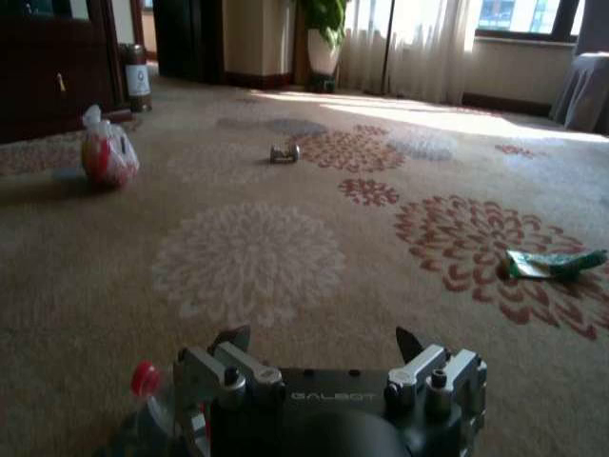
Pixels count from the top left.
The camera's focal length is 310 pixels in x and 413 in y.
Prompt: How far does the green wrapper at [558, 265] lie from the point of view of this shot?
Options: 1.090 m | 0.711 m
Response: 0.711 m

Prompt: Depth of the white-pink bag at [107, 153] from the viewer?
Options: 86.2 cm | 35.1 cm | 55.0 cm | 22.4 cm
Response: 86.2 cm

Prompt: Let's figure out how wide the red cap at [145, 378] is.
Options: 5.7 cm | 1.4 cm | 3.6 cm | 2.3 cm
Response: 3.6 cm

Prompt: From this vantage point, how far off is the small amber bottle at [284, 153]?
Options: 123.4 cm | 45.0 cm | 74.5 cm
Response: 123.4 cm

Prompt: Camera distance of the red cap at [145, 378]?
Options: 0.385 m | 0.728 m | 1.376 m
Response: 0.385 m

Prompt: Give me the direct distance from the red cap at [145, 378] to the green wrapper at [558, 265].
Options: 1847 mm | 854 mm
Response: 854 mm

